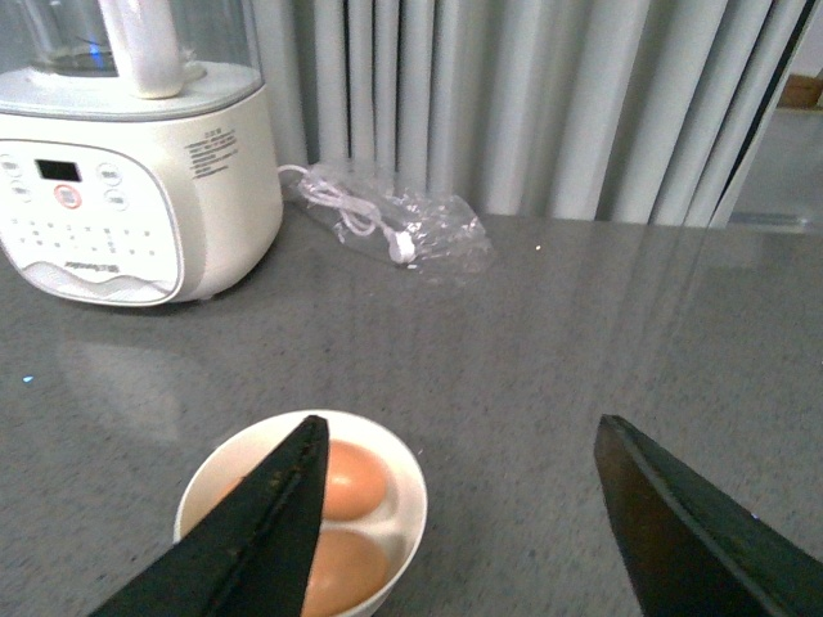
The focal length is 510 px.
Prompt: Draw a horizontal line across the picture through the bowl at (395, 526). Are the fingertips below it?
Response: No.

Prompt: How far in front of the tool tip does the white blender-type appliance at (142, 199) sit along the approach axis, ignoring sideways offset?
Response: 28.2 cm more.

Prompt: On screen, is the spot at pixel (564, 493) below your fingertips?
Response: Yes.

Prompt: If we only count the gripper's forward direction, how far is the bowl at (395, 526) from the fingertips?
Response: I'd say 10.3 cm.

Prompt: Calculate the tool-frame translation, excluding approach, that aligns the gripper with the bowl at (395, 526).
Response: It's 1.7 cm left and 16.4 cm down in the gripper's frame.

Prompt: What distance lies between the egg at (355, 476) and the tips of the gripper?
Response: Estimated at 18.6 cm.

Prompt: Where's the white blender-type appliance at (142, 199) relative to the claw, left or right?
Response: Looks like left.

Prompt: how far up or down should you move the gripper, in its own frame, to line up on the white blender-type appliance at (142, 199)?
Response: It's 4.2 cm down.

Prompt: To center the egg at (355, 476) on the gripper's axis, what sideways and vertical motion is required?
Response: The sideways and vertical offset from the gripper's axis to the egg at (355, 476) is 3.9 cm left and 14.0 cm down.

